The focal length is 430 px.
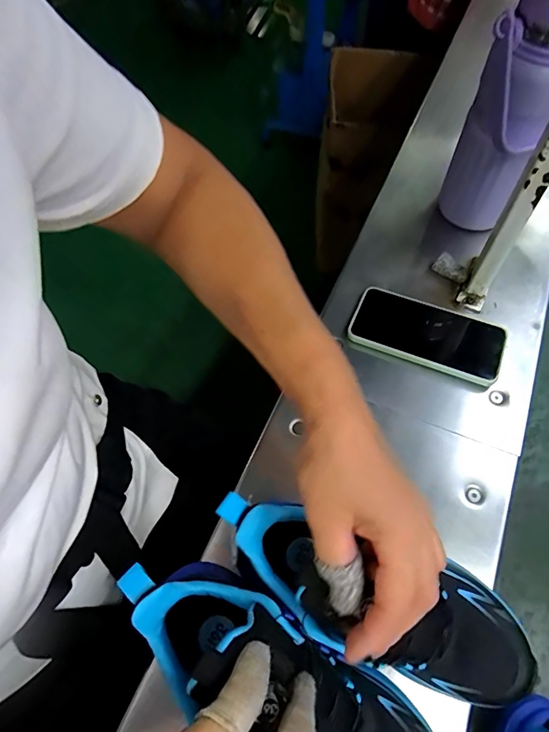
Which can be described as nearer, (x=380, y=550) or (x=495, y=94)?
(x=380, y=550)

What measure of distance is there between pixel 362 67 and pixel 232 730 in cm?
133.1

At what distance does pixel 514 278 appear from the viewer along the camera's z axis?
1.687ft

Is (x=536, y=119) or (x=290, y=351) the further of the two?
(x=536, y=119)

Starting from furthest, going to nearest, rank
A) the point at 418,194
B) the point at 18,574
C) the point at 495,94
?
the point at 418,194, the point at 495,94, the point at 18,574

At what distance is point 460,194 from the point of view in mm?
522

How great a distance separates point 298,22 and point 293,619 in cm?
160.9

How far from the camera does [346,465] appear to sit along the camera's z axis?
8.55 inches

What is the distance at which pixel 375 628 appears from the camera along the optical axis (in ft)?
0.689

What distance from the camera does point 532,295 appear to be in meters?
0.493

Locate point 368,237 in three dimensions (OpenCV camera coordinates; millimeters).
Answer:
(125, -165, 565)

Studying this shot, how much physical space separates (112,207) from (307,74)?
4.748ft

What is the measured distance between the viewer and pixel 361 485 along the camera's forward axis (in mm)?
213

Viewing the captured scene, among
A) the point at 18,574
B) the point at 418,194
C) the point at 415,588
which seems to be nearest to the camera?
the point at 415,588

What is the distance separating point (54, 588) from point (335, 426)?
0.242m

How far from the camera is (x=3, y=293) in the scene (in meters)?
0.177

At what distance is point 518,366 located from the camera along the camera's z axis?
1.470 feet

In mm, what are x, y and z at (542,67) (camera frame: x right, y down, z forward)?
(241, -266, 385)

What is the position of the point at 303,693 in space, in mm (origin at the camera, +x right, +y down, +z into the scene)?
(16, 179, 224)

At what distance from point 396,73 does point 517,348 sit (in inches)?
34.64

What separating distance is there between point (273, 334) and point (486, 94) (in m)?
0.386

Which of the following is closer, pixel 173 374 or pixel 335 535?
pixel 335 535

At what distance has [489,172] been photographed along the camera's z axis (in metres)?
0.457
